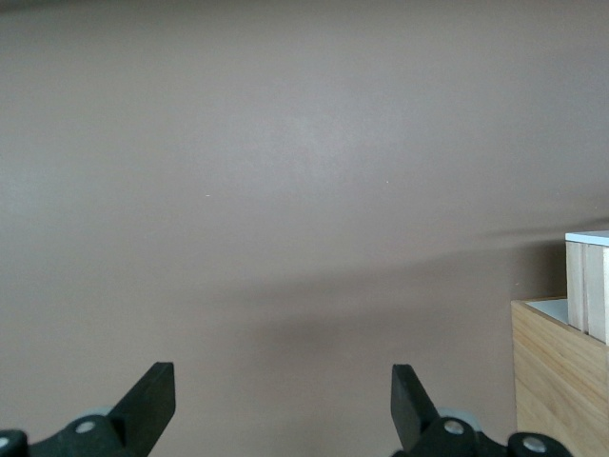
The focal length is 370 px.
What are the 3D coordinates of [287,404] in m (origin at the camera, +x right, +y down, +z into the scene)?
(-0.033, 0.284, 0.608)

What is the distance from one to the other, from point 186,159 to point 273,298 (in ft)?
0.841

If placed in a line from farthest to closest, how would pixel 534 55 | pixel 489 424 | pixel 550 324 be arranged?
pixel 489 424
pixel 534 55
pixel 550 324

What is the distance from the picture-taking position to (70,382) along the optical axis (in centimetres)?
61.6

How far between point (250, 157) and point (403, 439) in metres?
0.492

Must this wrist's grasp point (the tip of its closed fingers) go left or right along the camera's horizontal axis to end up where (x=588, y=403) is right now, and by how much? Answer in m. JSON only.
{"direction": "right", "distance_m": 0.337}

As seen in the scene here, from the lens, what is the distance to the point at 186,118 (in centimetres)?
56.4

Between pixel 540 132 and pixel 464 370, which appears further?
pixel 464 370

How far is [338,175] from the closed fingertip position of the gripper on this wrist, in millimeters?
432

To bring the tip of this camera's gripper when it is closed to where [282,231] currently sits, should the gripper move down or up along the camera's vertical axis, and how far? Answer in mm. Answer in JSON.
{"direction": "up", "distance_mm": 63}

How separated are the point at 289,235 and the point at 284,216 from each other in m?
0.031

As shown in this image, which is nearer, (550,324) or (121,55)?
(550,324)

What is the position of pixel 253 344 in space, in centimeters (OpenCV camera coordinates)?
(-8.8, 18.1, 59.9)

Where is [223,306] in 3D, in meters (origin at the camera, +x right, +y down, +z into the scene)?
(-0.136, 0.118, 0.594)

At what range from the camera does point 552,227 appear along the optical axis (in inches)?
22.21

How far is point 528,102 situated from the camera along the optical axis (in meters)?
0.544

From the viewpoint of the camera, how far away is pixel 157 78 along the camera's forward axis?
558mm

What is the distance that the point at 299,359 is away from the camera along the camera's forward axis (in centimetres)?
59.9

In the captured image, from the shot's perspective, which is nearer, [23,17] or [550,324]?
[550,324]

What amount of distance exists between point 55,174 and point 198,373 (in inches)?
15.47

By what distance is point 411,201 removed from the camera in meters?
0.566

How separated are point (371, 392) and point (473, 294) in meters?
0.228

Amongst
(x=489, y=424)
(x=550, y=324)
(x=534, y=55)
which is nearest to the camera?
(x=550, y=324)

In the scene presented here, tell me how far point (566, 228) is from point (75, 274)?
2.565 feet

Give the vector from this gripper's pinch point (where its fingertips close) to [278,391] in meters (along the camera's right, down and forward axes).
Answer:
(-0.038, 0.200, 0.442)

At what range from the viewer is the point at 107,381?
24.18 inches

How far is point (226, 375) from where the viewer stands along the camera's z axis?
60.6 cm
